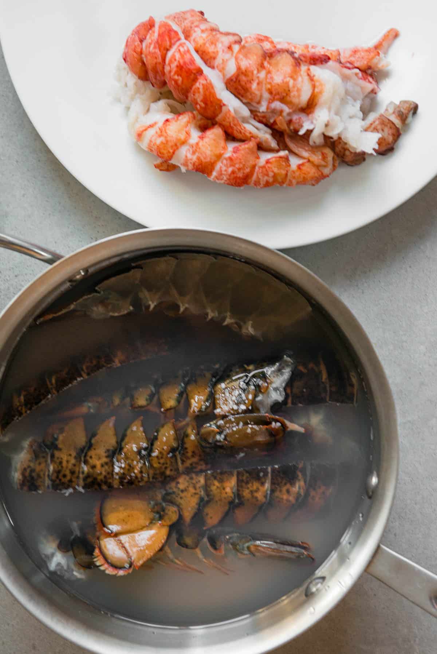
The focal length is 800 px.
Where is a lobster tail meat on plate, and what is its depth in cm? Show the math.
Location: (254, 101)
Edges: (120, 83), (405, 122)
Size in the image = √((405 − 120)² + (122 − 83)²) = 288 px
True size ≈ 16.5 cm
Depth = focal length × true size ÷ size in the image = 800 × 16.5 ÷ 288 = 45.8 cm
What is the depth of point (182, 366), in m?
0.425
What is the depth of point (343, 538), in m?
0.416
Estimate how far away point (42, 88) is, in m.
0.470
